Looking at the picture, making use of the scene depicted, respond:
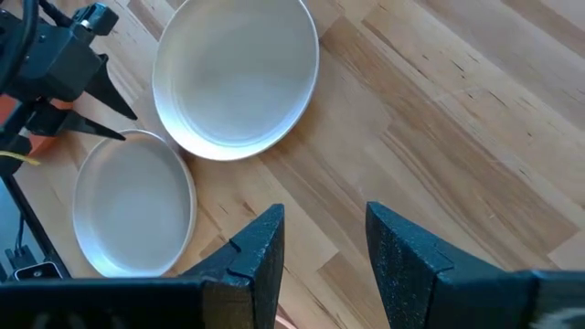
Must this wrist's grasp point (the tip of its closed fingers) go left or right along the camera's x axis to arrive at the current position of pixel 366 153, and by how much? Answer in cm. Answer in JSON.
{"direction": "right", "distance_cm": 5.7}

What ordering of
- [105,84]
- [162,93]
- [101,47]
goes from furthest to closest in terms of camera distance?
[101,47] → [162,93] → [105,84]

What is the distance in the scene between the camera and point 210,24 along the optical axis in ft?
1.14

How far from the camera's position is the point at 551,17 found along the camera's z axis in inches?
9.95

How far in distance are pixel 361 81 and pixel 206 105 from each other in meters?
0.18

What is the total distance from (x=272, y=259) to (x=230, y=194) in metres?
0.27

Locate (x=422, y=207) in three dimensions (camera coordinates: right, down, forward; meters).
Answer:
(0.117, 0.040, 0.277)

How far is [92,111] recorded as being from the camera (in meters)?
0.41

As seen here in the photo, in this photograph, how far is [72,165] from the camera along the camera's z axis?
416 mm

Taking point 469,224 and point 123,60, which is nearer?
point 469,224

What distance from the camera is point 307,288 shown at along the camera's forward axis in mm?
306

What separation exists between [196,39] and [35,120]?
18.2 centimetres

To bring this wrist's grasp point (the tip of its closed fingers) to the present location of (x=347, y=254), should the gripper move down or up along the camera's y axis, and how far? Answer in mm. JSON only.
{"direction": "down", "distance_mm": 71}

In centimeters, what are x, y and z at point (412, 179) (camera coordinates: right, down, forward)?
(10.9, 1.4, 28.1)

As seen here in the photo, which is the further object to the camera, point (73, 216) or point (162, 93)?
point (73, 216)

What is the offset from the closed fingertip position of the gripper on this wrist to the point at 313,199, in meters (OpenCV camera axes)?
(0.005, 0.017, 0.200)

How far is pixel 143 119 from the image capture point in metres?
0.38

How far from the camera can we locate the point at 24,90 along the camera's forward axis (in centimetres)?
24.5

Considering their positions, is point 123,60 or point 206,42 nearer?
point 206,42

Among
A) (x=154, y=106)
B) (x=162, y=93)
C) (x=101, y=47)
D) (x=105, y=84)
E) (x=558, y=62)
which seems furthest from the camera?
(x=101, y=47)

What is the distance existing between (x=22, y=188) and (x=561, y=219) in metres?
0.67

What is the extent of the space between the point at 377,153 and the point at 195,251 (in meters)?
0.24

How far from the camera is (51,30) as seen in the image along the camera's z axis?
23.3 cm

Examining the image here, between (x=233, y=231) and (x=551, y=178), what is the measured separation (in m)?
0.31

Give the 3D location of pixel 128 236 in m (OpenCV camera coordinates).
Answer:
(-0.217, 0.091, 0.378)

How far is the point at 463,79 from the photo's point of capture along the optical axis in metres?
0.27

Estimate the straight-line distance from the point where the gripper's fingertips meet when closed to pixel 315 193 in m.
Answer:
0.20
